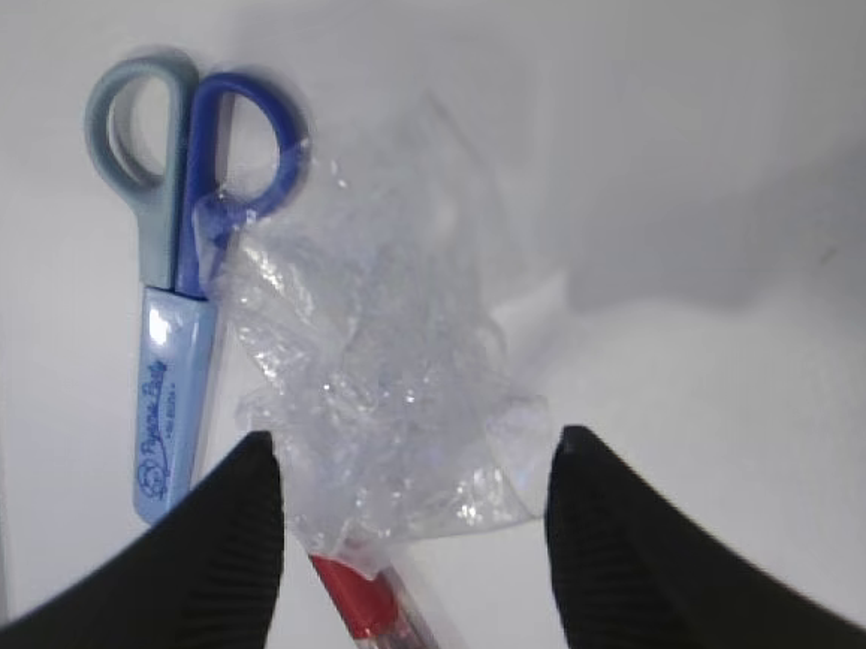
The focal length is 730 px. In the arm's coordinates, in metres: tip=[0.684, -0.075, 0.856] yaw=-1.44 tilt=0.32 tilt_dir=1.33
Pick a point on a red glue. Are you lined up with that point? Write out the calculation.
Red glue: pixel (377, 622)
Going straight down, the gripper lands at: (475, 334)
Error right in the image ≈ -0.020 m
Error up in the image ≈ -0.074 m
Image right, in the arm's axes = (cos(yaw), sin(yaw)) = (cos(-1.44), sin(-1.44)) = (0.130, -0.991)
Image up, in the arm's axes = (-sin(yaw), cos(yaw)) = (0.991, 0.130)
Move = error right · image right + error up · image up = -0.020 · (0.130, -0.991) + (-0.074) · (0.991, 0.130) = (-0.076, 0.010) m
Goal = tip + move = (0.684, -0.075) + (-0.076, 0.010) = (0.608, -0.065) m
Distance to move = √((-0.076)² + 0.010²) = 0.077 m
Lined up (within 0.02 m)? 0.077 ≥ 0.02, so no
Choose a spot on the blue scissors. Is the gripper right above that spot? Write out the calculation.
Blue scissors: pixel (183, 308)
Going straight down, the gripper lands at: (475, 334)
Error right in the image ≈ -0.074 m
Error up in the image ≈ 0.001 m
Image right, in the arm's axes = (cos(yaw), sin(yaw)) = (cos(-1.44), sin(-1.44)) = (0.130, -0.991)
Image up, in the arm's axes = (-sin(yaw), cos(yaw)) = (0.991, 0.130)
Move = error right · image right + error up · image up = -0.074 · (0.130, -0.991) + 0.001 · (0.991, 0.130) = (-0.009, 0.073) m
Goal = tip + move = (0.684, -0.075) + (-0.009, 0.073) = (0.675, -0.002) m
Distance to move = √((-0.009)² + 0.073²) = 0.074 m
Lined up (within 0.02 m)? 0.074 ≥ 0.02, so no
